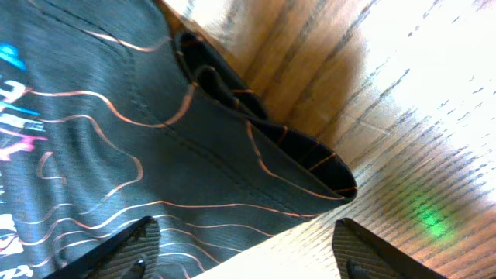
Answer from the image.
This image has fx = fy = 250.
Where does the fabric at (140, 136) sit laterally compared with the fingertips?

Left by 34 mm

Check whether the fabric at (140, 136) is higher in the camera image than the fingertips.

Yes

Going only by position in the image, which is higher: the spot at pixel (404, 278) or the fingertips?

The fingertips

